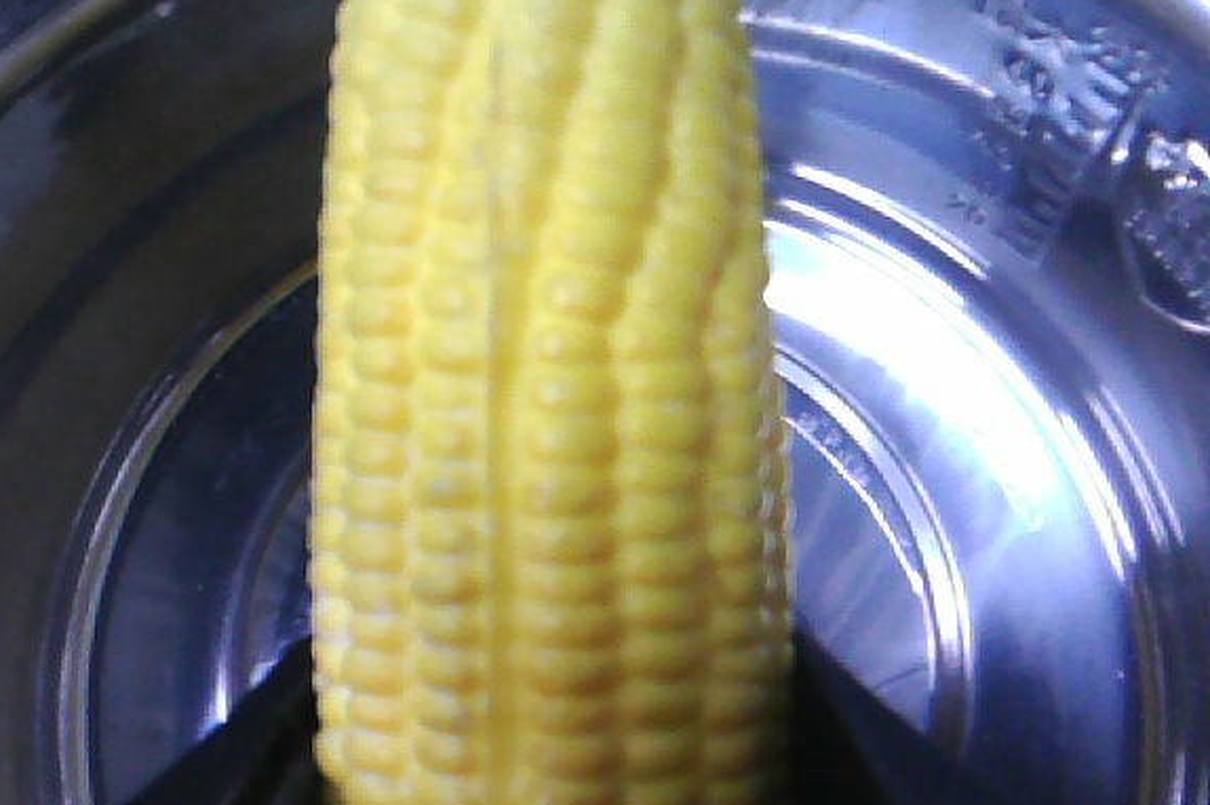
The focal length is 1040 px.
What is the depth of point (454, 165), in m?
0.086
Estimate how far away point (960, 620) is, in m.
0.173
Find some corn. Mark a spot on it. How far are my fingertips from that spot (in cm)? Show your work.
Where the fingertips would meet: at (555, 708), depth ~ 11.7 cm
Corn: at (547, 468), depth ~ 8.3 cm
Ahead = object depth - fingertip depth = 8.3 - 11.7 = -3.4 cm
Right of the fingertips ~ -0.2 cm
Down from the fingertips ~ -2.8 cm
Straight-line distance = sqrt(ahead**2 + right**2 + down**2) = sqrt((-3.4)**2 + (-0.2)**2 + (-2.8)**2) = 4.4 cm
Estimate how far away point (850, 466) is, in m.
0.182
